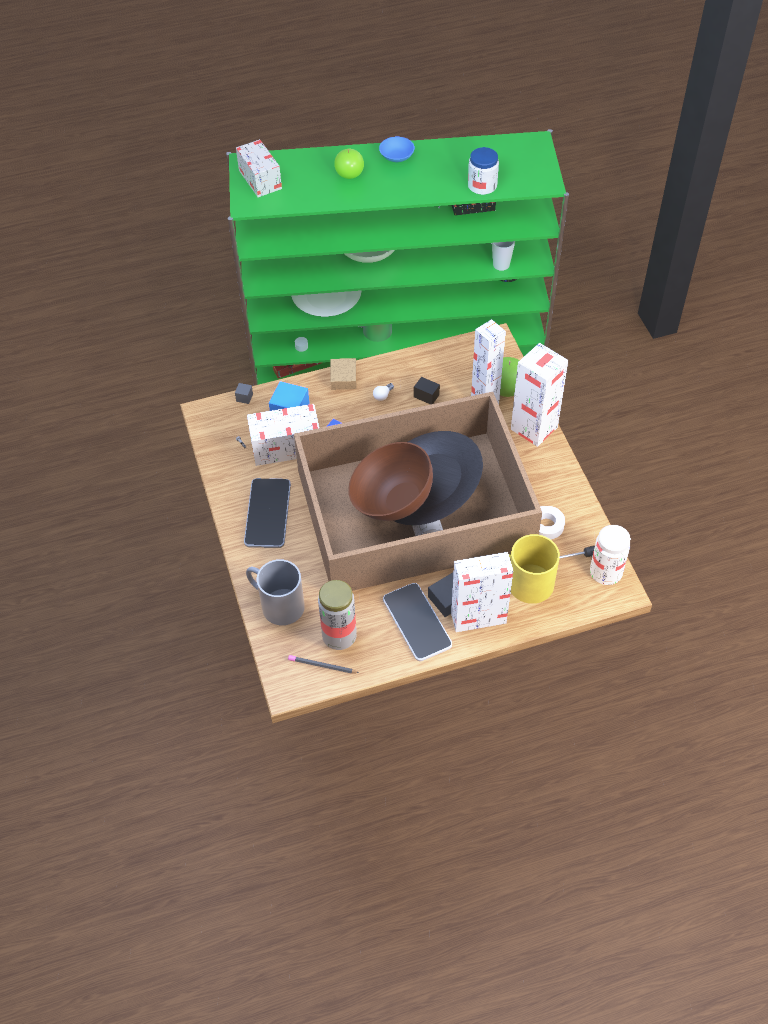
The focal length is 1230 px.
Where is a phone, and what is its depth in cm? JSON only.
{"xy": [417, 622], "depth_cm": 224.0}
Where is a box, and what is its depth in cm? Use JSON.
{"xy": [481, 591], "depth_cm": 213.4}
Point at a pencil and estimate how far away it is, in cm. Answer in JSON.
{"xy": [321, 664], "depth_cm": 219.3}
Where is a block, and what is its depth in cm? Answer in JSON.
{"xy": [243, 393], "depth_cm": 253.6}
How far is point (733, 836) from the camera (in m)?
2.909
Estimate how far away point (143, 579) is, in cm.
334.8
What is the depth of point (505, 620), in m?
2.235
